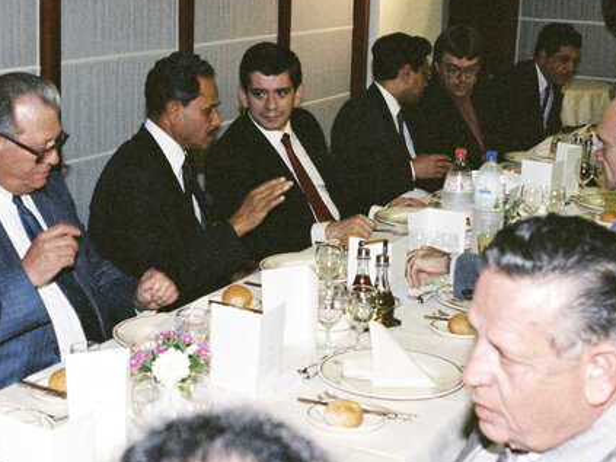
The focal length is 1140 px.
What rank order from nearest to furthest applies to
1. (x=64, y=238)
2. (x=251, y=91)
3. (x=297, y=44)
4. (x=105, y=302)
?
(x=64, y=238) < (x=105, y=302) < (x=251, y=91) < (x=297, y=44)

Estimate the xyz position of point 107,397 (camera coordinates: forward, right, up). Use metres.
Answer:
(2.14, -0.38, -0.31)

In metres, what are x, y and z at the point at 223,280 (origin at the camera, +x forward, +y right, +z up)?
(4.08, -0.30, -0.18)

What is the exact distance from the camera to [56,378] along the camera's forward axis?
7.99ft

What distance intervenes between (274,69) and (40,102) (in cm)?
140

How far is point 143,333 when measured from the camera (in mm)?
2874

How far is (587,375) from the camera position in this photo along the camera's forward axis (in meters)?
1.58

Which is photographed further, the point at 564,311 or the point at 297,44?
the point at 297,44

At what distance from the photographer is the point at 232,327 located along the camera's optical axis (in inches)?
95.8

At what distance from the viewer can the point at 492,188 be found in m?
4.07

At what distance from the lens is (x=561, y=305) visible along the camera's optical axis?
1.57 meters

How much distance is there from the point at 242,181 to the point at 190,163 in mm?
502

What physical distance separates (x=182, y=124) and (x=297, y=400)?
1486 mm

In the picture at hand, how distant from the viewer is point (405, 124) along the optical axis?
566cm

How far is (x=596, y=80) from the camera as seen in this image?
31.0 feet

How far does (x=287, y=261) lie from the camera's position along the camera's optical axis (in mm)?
3483

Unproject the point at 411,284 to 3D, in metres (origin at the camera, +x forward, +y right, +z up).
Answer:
(3.39, 0.31, -0.16)

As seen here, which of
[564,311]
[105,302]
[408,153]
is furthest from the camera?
[408,153]

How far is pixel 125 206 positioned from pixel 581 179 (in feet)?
7.75

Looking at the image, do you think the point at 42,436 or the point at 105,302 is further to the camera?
the point at 105,302

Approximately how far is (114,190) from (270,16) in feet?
9.89

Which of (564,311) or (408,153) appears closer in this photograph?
(564,311)

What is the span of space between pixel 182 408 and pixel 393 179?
294cm
